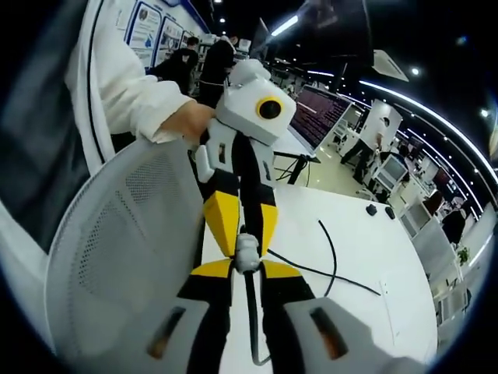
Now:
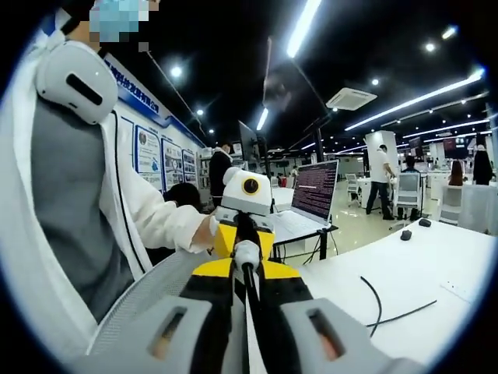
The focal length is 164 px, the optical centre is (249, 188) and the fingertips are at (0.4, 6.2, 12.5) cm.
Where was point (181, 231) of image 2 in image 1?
[150, 114]
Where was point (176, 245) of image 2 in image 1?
[137, 132]
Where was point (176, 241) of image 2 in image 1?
[139, 125]
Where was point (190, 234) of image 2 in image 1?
[160, 119]
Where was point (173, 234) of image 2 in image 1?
[139, 116]
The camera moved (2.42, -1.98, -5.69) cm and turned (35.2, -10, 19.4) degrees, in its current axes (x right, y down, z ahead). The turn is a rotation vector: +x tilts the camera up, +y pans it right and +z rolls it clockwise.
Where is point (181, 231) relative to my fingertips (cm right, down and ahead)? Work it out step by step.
In image 1: (150, 114)
Lens distortion: too large to triangulate
Depth by eye ≈ 31.8 cm
Right of the camera ≈ -14.3 cm
Down from the camera ≈ 9.2 cm
From the fingertips = (right, down, depth) − fingertips = (-14.3, 9.2, 31.8) − (0.4, 6.2, 12.5) = (-14.7, 3.0, 19.3) cm
Between the fingers? no
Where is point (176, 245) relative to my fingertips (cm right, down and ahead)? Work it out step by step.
In image 1: (137, 132)
Lens distortion: too large to triangulate
Depth by eye ≈ 31.6 cm
Right of the camera ≈ -15.8 cm
Down from the camera ≈ 12.5 cm
From the fingertips = (right, down, depth) − fingertips = (-15.8, 12.5, 31.6) − (0.4, 6.2, 12.5) = (-16.2, 6.3, 19.1) cm
Between the fingers? no
